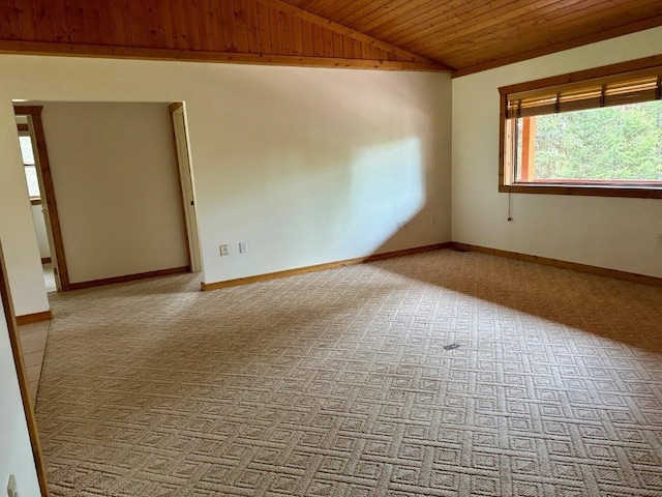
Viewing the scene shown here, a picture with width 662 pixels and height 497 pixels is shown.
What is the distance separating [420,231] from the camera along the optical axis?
599cm

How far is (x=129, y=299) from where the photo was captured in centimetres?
451

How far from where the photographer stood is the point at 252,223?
191 inches

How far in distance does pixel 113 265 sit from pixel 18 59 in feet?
7.90

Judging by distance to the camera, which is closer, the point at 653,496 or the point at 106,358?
the point at 653,496

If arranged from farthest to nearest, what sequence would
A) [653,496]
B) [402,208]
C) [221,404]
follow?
[402,208] > [221,404] > [653,496]

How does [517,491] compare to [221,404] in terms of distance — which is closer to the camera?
[517,491]

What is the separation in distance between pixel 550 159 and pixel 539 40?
1275 mm

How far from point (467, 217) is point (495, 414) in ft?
13.5

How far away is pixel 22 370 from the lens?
1.47m

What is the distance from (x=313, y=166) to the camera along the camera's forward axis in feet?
16.7

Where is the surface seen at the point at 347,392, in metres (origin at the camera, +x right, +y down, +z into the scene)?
(0.09, 0.81, 2.47)

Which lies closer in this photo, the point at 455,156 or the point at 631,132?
the point at 631,132

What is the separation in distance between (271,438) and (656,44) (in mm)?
4405

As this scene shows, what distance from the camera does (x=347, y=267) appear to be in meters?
5.38

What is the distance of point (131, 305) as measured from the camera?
14.1 feet

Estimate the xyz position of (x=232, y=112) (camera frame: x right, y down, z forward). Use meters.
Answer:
(-1.03, -1.42, 4.58)

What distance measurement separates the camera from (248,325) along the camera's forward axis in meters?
3.57

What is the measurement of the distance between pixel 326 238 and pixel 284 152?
113cm

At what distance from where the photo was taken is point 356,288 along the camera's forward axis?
4496 millimetres

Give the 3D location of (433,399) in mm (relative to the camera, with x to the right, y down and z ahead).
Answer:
(554, 811, 2363)

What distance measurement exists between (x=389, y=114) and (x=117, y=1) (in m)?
3.12

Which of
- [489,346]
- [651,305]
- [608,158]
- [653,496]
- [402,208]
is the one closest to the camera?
[653,496]
